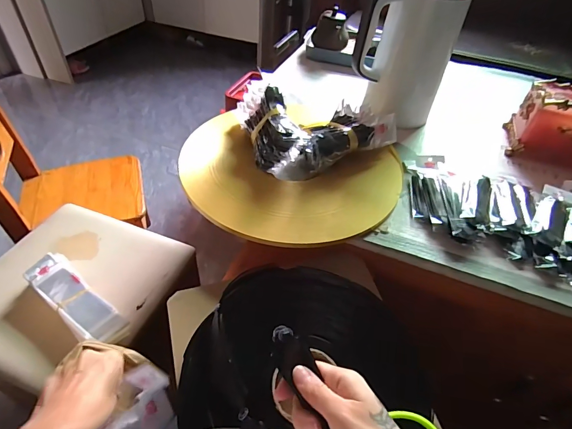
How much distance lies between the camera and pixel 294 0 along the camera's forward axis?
2121 millimetres

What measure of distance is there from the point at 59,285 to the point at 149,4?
7.424 feet

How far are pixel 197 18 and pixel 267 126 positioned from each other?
6.647 feet

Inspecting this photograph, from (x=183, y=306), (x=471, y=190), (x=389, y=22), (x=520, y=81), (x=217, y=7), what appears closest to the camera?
(x=183, y=306)

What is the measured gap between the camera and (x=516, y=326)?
2.021 feet

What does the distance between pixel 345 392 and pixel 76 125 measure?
5.737 feet

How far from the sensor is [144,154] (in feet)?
5.030

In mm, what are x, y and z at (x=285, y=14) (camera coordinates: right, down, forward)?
(-6, -1244, 2173)

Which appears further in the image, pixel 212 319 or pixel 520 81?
pixel 520 81

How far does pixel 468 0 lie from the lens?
23.65 inches

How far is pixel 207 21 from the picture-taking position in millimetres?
2183

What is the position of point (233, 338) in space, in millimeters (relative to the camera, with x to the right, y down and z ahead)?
(-61, 145, 410)

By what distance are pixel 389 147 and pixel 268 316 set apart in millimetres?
412

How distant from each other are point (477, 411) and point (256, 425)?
49.8 cm

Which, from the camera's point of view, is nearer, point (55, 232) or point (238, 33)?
point (55, 232)

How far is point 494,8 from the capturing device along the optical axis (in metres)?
1.864

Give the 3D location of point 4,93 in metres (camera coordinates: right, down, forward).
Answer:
(-1.568, -0.674, 1.946)

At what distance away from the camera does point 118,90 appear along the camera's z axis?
1.970 metres

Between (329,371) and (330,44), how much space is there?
2.798 ft

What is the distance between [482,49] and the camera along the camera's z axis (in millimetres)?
1582

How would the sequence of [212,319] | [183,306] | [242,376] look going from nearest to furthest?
[242,376]
[212,319]
[183,306]

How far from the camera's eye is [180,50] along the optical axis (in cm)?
232.4

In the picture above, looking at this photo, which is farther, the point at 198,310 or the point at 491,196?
the point at 491,196
